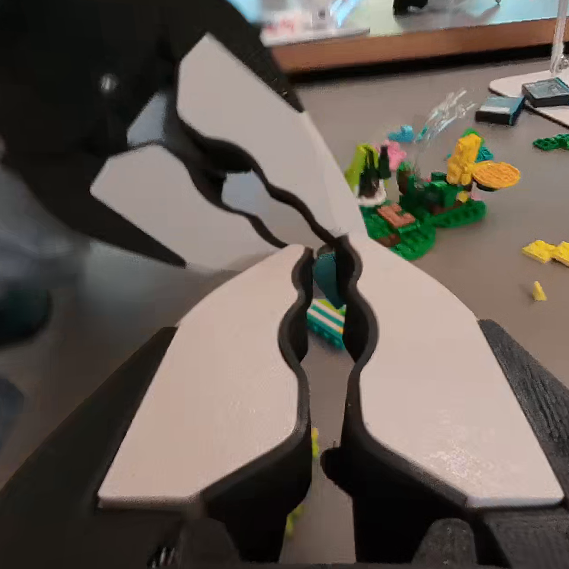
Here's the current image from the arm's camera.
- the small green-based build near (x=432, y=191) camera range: 32 cm
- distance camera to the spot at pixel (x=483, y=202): 33 cm
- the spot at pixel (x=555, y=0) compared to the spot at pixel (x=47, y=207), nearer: the spot at pixel (x=47, y=207)
